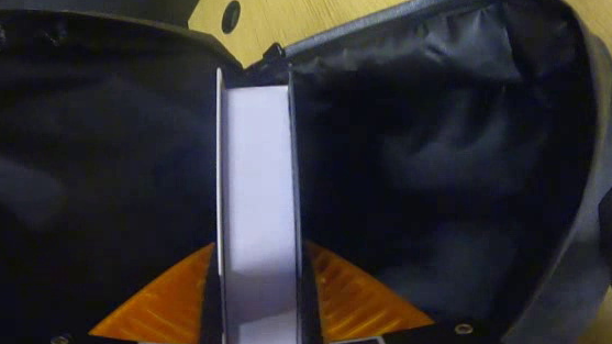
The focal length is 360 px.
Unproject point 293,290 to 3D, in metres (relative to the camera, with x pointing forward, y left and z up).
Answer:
(0.126, 0.003, -0.051)

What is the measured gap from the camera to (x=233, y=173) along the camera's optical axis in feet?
0.446

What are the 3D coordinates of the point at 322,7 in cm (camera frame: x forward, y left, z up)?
(32.3, -2.2, 18.7)

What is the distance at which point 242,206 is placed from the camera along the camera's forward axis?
133 mm

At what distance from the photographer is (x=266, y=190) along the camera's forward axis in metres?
0.135

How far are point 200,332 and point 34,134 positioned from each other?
0.365ft

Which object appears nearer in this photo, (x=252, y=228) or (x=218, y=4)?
(x=252, y=228)

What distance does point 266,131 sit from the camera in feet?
0.461

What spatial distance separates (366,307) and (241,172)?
0.074 meters

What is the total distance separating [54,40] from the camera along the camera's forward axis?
10.1 cm

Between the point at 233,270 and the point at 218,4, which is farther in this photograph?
the point at 218,4

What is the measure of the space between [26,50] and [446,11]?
0.191 metres

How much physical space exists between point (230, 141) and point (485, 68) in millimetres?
138

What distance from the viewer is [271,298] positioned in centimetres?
12.5

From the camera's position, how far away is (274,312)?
4.84 inches

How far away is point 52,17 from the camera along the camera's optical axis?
3.69 inches

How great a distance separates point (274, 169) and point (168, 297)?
0.067m

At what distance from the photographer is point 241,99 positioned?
0.143 m

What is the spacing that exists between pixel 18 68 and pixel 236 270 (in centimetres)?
12.5

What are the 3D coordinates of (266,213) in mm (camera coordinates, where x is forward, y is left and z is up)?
(133, 14, -18)
